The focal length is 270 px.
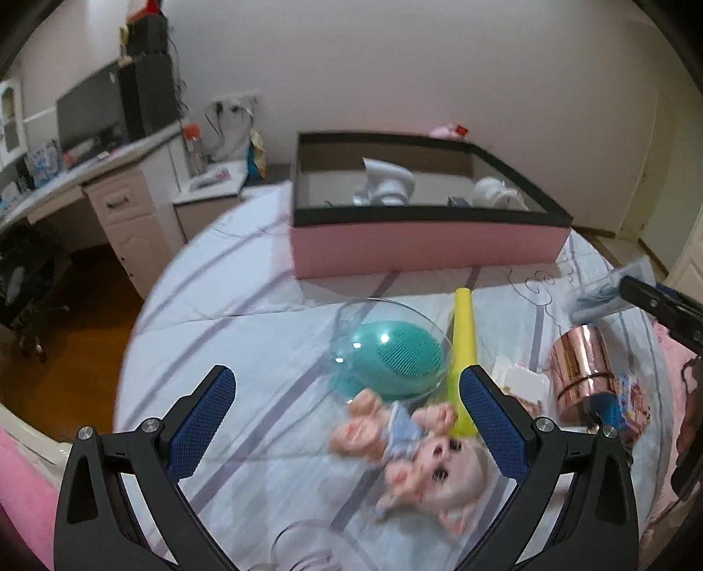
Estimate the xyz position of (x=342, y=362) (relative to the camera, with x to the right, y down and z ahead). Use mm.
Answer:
(-1, 39, 140)

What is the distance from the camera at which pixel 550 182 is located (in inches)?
56.89

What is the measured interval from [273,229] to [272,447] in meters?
0.196

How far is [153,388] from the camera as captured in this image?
0.129 m

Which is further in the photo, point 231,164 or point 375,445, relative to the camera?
point 231,164

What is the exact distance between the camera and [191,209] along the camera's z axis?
0.944 metres

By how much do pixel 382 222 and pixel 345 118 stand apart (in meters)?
1.217

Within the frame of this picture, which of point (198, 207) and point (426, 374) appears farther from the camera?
point (198, 207)

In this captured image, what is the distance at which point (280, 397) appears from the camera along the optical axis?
136 millimetres

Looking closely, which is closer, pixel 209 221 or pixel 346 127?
pixel 209 221

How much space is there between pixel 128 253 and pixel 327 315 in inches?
44.52

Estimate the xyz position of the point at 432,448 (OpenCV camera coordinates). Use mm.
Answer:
(36, 65, 93)

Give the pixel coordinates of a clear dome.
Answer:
(395, 351)

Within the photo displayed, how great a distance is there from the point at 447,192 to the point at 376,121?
1.069 metres

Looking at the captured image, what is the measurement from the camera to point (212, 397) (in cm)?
8.4

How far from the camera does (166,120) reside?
0.805 metres

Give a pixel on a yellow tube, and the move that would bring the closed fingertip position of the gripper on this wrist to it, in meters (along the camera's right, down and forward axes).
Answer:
(465, 347), offset (0.070, -0.001, 0.014)

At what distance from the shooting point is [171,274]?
20.4 cm

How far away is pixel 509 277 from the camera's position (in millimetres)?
215
